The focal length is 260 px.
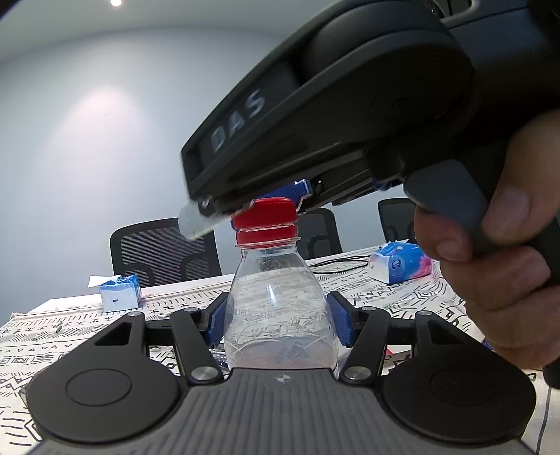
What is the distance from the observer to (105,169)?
122.1 centimetres

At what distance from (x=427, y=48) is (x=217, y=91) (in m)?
1.84

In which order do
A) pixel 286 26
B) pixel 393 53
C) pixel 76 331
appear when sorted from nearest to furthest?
pixel 393 53
pixel 76 331
pixel 286 26

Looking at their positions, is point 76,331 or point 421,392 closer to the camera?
point 421,392

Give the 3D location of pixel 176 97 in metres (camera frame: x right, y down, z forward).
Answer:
(-0.694, -0.918, 1.396)

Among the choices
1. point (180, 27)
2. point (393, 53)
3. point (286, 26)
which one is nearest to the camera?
point (393, 53)

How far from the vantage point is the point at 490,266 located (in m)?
0.07

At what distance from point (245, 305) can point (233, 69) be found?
195.9cm

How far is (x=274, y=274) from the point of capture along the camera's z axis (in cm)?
13.0

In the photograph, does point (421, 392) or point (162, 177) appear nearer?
point (421, 392)

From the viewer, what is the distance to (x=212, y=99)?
1.52 m

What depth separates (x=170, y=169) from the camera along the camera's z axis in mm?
1417

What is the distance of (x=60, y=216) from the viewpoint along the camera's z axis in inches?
42.59

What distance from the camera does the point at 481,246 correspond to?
0.229 ft

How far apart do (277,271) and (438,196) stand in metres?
0.08

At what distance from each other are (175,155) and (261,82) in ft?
5.21

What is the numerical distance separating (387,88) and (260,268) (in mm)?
103

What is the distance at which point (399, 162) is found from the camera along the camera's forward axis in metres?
0.08

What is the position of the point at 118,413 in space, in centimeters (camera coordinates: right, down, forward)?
(-4.0, 4.1, 4.2)

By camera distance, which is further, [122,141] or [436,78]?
[122,141]

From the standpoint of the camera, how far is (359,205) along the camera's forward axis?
2007 mm

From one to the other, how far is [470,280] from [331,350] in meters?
0.08

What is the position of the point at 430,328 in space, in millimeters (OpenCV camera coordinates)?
(56, 34, 86)
